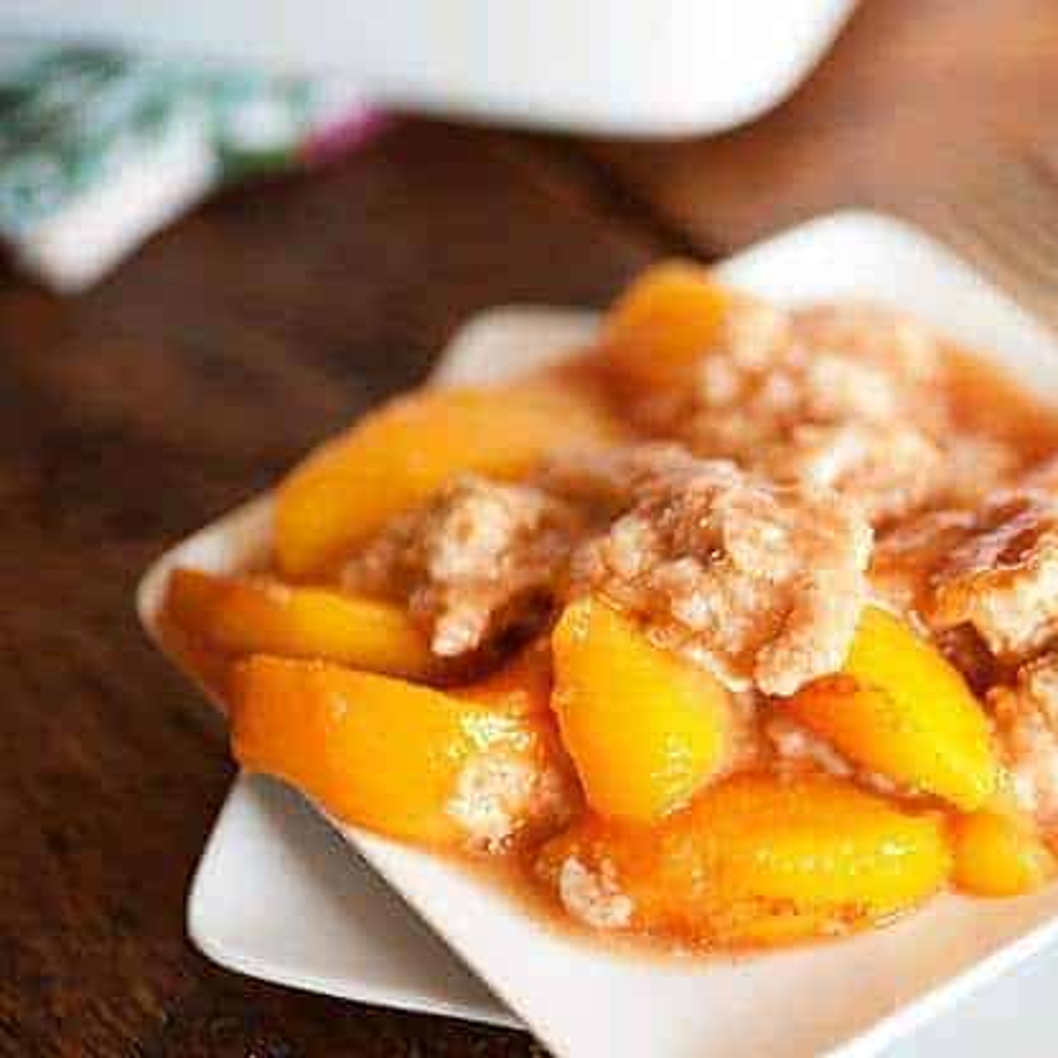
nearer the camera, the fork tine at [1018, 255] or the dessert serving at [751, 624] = the dessert serving
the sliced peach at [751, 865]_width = 0.022 m
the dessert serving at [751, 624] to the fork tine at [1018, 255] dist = 0.161 m
